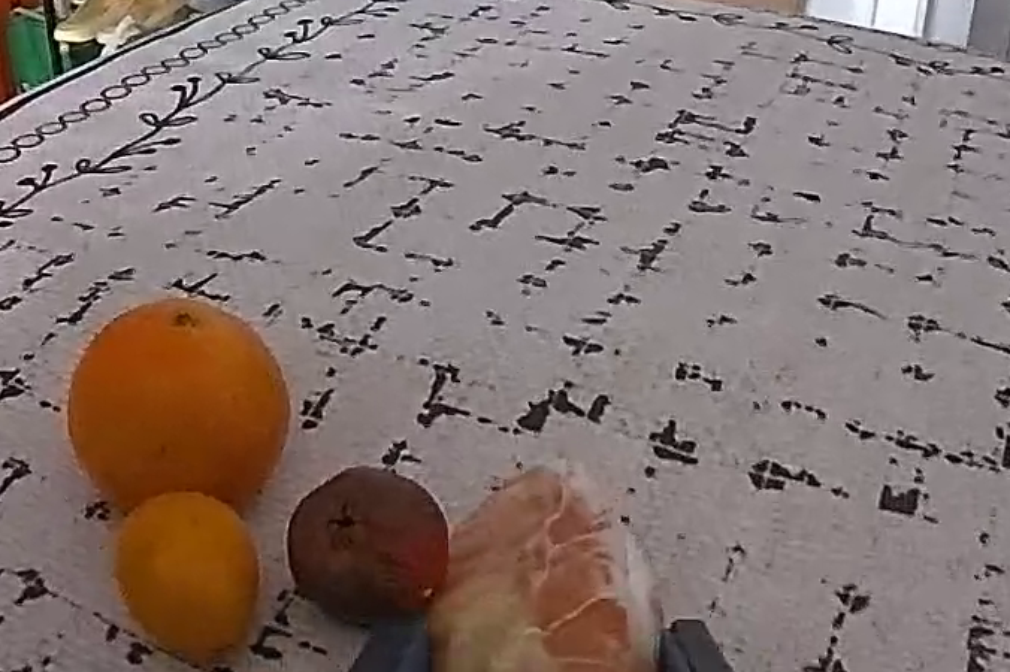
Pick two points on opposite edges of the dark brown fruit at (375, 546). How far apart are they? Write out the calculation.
Actual size ≈ 2.6 cm
Endpoints: (289, 546), (447, 546)
Apparent size = 447 - 289 = 158 px
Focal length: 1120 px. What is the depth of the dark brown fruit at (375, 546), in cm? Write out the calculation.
Depth = focal length * actual size / apparent size = 1120 * 2.6 / 158 = 18.4 cm
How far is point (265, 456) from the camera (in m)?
0.192
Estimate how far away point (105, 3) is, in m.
1.885
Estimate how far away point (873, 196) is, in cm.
30.6
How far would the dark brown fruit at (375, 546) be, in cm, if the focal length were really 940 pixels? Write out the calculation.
Depth = focal length * actual size / apparent size = 940 * 2.6 / 158 = 15.5 cm
